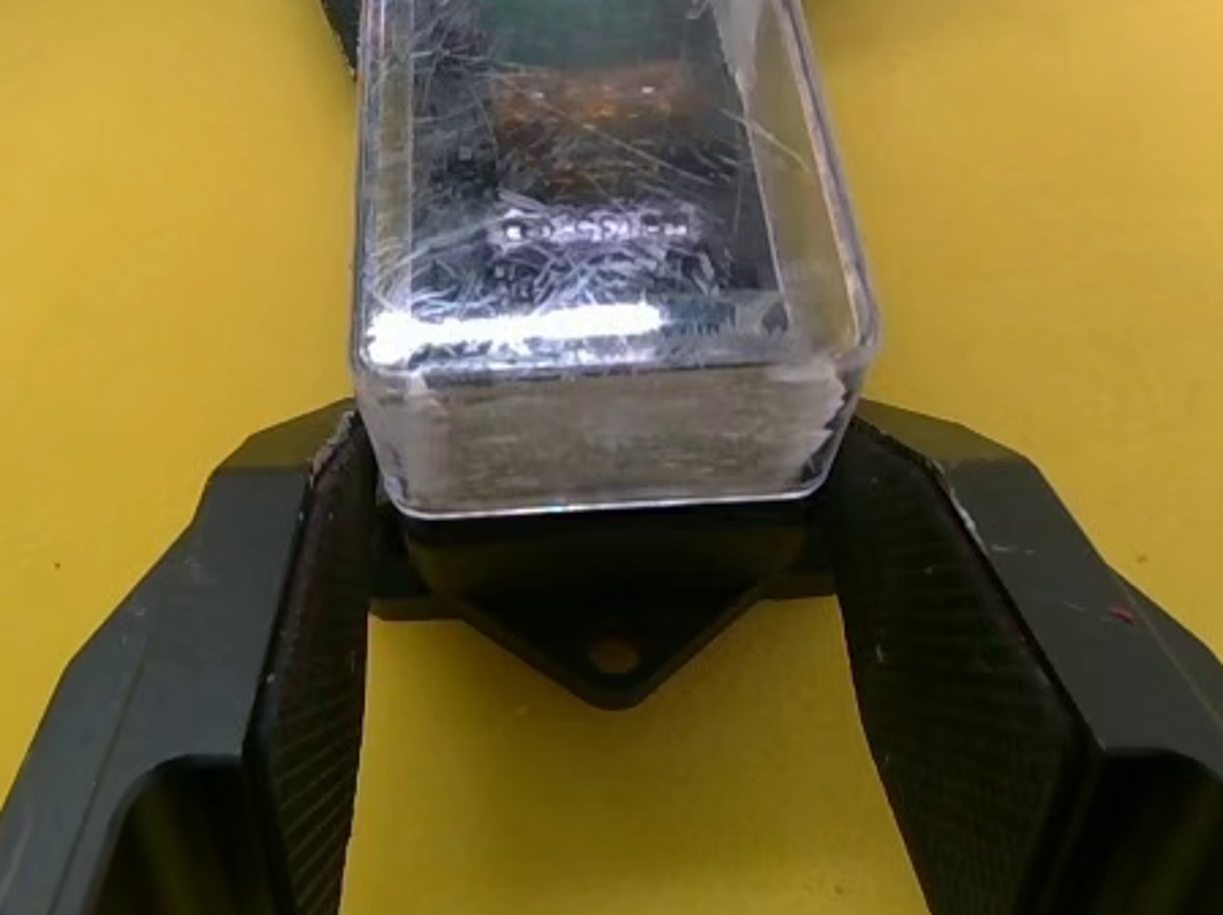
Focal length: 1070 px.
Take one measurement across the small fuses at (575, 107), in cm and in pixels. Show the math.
True size: about 4.0 cm
Edges: (358, 107), (821, 107)
Apparent size = 821 - 358 = 463 px
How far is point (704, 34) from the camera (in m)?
0.097
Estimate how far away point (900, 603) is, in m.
0.079
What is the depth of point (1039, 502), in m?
0.071
